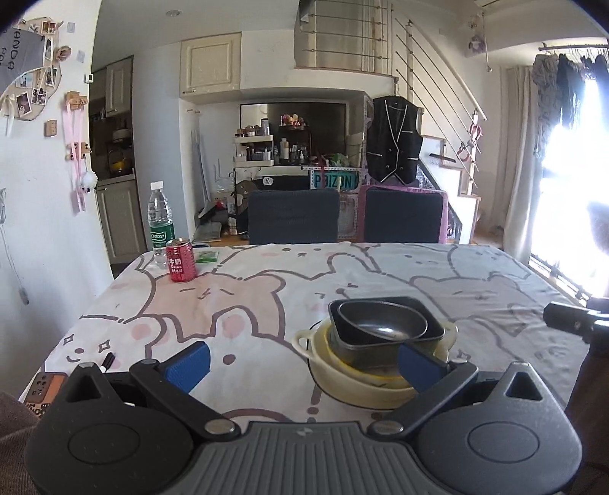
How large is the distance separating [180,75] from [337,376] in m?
2.336

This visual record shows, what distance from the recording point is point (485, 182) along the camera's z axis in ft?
8.611

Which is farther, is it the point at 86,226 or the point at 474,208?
the point at 474,208

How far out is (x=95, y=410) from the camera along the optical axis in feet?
0.181

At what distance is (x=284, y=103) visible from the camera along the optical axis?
2197 millimetres

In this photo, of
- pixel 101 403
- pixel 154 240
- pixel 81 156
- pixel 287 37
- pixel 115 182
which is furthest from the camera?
pixel 115 182

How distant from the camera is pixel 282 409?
32.7 centimetres

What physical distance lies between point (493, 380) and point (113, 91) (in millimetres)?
2791

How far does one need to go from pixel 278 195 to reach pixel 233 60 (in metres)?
1.446

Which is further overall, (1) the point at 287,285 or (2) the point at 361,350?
(1) the point at 287,285

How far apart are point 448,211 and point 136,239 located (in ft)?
9.387

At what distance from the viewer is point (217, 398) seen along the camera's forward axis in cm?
33.9

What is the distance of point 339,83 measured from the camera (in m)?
1.763

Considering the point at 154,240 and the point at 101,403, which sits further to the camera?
the point at 154,240

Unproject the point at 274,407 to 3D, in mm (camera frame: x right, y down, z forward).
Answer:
(-36, 161, 331)

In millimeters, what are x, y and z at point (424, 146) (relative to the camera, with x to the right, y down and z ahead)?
(999, -1092, 2014)

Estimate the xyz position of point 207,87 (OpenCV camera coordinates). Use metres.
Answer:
(-0.721, -1.439, 1.702)

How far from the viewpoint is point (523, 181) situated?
2174mm

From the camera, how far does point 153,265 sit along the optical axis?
71.3 centimetres

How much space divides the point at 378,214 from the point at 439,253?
1.704ft

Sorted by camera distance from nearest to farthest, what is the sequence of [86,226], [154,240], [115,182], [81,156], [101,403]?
[101,403], [154,240], [81,156], [86,226], [115,182]

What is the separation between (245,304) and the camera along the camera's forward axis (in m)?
0.548

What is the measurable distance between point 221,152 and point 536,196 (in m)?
3.224
